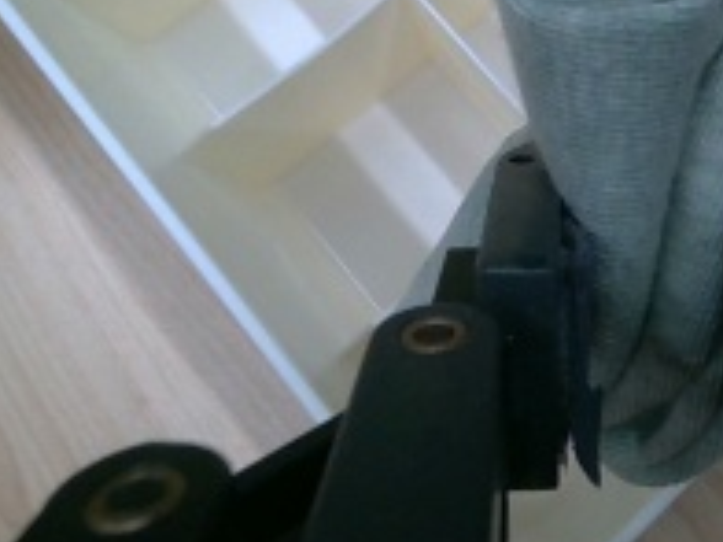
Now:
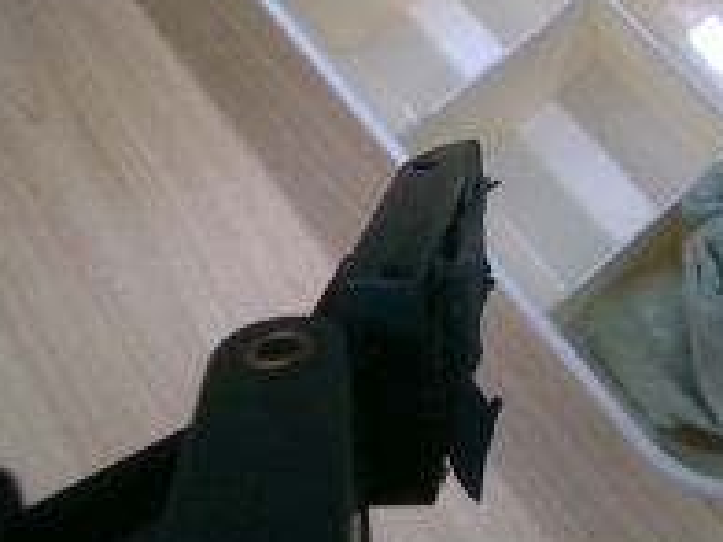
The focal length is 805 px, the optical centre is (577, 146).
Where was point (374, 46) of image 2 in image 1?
[178, 31]
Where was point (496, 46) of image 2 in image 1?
[315, 36]
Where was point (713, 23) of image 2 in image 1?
hidden
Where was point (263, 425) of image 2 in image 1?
on the gripper
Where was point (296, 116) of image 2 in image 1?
hidden
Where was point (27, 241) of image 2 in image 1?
out of view
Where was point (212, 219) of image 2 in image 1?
out of view
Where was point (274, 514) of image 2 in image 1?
on the gripper
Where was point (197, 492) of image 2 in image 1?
on the gripper
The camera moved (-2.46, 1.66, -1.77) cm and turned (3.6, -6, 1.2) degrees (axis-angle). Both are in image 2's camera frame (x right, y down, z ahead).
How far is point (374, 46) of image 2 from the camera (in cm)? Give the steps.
In image 1: (178, 31)
Lens distortion: small
With the camera's turn undone = (178, 31) rotated by (-3.6, 6, -1.2) degrees = (279, 93)
Disparity in x = 279 - 374 = -95 px
Pixels from centre = 279 - 577 = -298 px
Depth = (focal length * move right - pixels from centre * move ahead) / disparity = (805 * (-2.46) - (-298) * (-1.77)) / (-95) = (-1980.3 - 527.46) / (-95) = -2507.76 / (-95) = 26.4 cm
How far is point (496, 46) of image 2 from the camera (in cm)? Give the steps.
In image 1: (315, 36)
Lens distortion: small
With the camera's turn undone = (315, 36) rotated by (-3.6, 6, -1.2) degrees = (405, 94)
Disparity in x = 405 - 496 = -91 px
Pixels from centre = 405 - 577 = -172 px
Depth = (focal length * move right - pixels from centre * move ahead) / disparity = (805 * (-2.46) - (-172) * (-1.77)) / (-91) = (-1980.3 - 304.44) / (-91) = -2284.74 / (-91) = 25.1 cm
